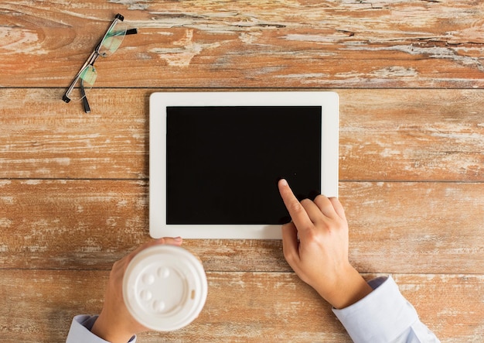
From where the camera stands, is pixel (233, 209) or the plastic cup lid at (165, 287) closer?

plastic cup lid at (165, 287)

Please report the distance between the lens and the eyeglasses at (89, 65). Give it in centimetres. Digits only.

87.2

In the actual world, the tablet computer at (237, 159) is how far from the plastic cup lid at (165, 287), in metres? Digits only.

0.211

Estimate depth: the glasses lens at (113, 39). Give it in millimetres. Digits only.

868

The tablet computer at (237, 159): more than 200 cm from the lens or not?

nope

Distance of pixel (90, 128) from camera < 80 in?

yep

